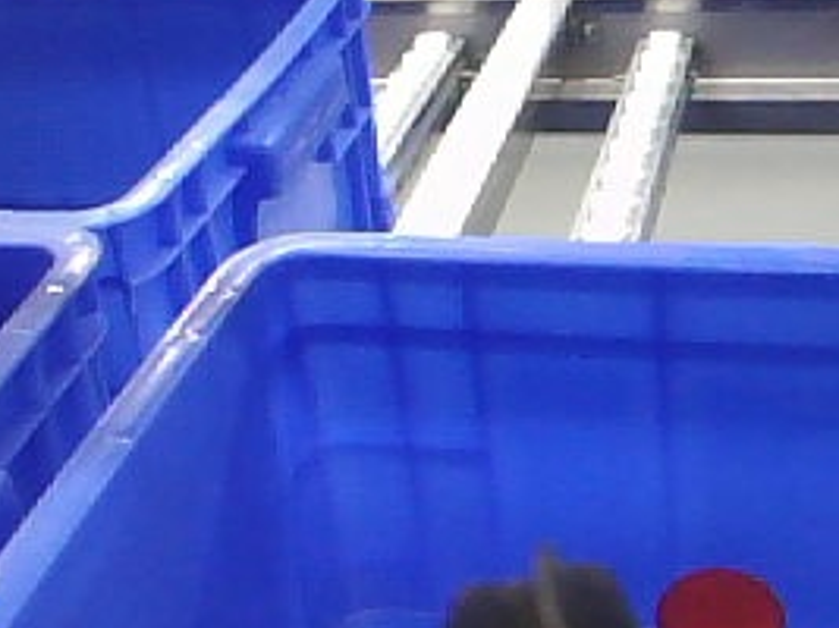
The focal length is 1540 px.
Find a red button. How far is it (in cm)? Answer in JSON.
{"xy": [721, 617], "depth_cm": 47.1}
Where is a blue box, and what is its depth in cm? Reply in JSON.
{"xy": [171, 102], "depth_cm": 87.3}
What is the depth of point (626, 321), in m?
0.505
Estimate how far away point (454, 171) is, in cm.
91.5
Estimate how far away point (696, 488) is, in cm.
53.2
